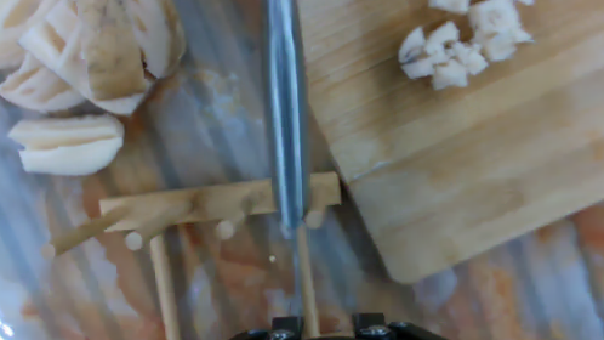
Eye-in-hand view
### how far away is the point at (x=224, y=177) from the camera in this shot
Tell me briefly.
It's about 16.2 inches away.

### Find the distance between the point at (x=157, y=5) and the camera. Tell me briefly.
Somewhere near 14.6 inches.

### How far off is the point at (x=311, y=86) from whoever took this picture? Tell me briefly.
About 14.9 inches from the camera.

